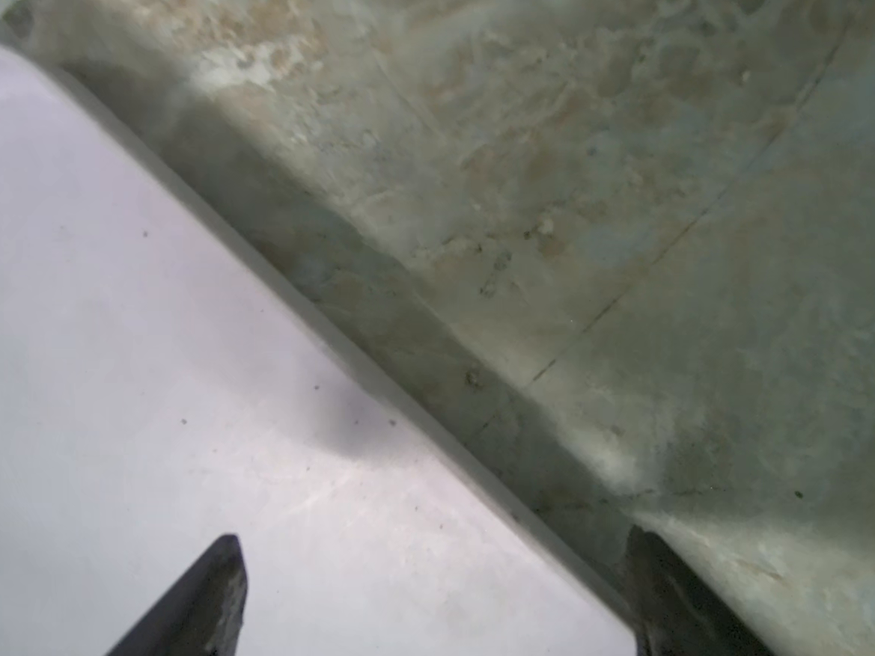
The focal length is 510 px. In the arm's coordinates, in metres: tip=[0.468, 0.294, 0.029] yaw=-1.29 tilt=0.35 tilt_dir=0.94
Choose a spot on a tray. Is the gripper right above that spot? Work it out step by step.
Tray: pixel (63, 391)
Spot straight below the gripper: (440, 506)
Offset right in the picture ≈ -0.095 m
Offset up in the picture ≈ 0.017 m
Picture right, in the arm's axes = (cos(yaw), sin(yaw)) = (cos(-1.29), sin(-1.29)) = (0.277, -0.961)
Picture up, in the arm's axes = (-sin(yaw), cos(yaw)) = (0.961, 0.277)
Move = offset right × picture right + offset up × picture up = -0.095 × (0.277, -0.961) + 0.017 × (0.961, 0.277) = (-0.010, 0.096) m
Target = tip + move = (0.468, 0.294) + (-0.010, 0.096) = (0.458, 0.390) m
Length of the move = √((-0.010)² + 0.096²) = 0.097 m
Lined up (within 0.02 m)? 0.097 ≥ 0.02, so no
